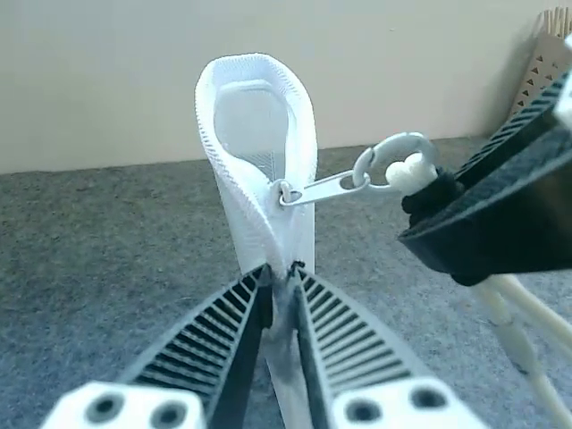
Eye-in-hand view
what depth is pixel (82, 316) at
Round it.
32 centimeters.
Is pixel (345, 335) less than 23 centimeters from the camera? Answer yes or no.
Yes.
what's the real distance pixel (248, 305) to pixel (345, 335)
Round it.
Close to 3 centimeters.
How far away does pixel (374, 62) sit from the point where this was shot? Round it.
49 centimeters, roughly.
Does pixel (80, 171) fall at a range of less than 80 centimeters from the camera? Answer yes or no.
Yes.
